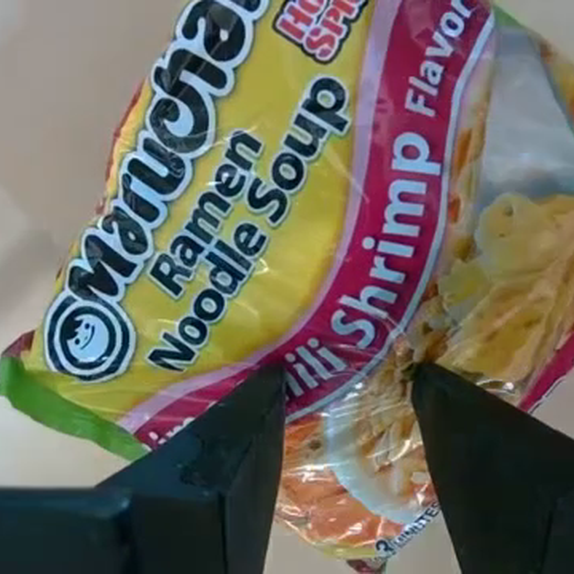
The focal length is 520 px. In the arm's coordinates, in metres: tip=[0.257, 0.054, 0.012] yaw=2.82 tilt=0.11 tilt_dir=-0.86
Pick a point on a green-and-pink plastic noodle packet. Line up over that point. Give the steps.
Green-and-pink plastic noodle packet: pixel (378, 271)
Going straight down, the gripper lands at: (350, 382)
Offset right in the picture ≈ 0.005 m
Offset up in the picture ≈ 0.024 m
Picture right, in the arm's axes = (cos(yaw), sin(yaw)) = (cos(2.82), sin(2.82)) = (-0.949, 0.316)
Picture up, in the arm's axes = (-sin(yaw), cos(yaw)) = (-0.316, -0.949)
Move = offset right × picture right + offset up × picture up = 0.005 × (-0.949, 0.316) + 0.024 × (-0.316, -0.949) = (-0.012, -0.021) m
New position = tip + move = (0.257, 0.054) + (-0.012, -0.021) = (0.245, 0.033) m
Length of the move = √((-0.012)² + (-0.021)²) = 0.024 m
Lined up before the move (within 0.02 m)? 0.024 ≥ 0.02, so no
